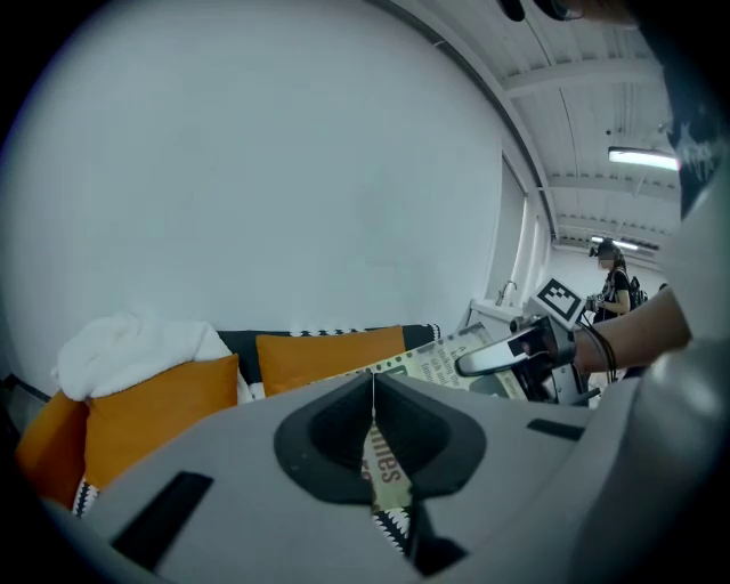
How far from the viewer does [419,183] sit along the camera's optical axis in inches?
24.41

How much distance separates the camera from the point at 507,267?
47.26 inches

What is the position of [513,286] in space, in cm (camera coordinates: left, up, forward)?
(-115.1, 2.9, 111.8)

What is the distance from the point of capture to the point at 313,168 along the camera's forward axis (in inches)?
17.60

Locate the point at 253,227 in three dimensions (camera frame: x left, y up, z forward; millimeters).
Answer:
(326, 182, 429)

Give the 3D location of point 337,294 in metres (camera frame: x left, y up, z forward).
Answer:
(0.109, -0.015, 0.617)

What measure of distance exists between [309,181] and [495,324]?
1105 mm

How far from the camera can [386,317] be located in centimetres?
75.7

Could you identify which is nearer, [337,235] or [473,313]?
[337,235]

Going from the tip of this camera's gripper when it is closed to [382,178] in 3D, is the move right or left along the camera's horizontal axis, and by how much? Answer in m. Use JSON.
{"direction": "right", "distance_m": 0.047}

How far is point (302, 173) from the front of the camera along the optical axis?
440 mm

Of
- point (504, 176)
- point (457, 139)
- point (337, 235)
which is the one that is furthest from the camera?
point (504, 176)

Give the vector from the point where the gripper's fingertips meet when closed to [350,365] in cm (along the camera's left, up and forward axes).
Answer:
(6.0, -18.2, 40.3)

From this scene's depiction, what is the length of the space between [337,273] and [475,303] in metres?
0.920

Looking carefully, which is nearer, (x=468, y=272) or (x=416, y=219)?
(x=416, y=219)

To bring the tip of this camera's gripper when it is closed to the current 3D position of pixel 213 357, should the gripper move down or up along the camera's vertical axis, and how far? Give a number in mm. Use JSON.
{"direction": "down", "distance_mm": 139}

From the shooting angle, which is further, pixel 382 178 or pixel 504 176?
pixel 504 176

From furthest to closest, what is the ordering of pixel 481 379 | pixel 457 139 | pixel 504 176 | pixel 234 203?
pixel 504 176 → pixel 457 139 → pixel 234 203 → pixel 481 379

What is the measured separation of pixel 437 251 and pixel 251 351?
849mm

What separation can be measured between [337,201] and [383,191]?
18.2 cm

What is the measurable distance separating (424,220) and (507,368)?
678 millimetres

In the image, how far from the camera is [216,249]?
393mm

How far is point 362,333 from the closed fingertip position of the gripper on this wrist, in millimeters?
495

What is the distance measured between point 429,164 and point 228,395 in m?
1.061

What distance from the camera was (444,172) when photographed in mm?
658

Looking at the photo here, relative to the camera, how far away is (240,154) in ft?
1.118

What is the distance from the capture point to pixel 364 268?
24.93 inches
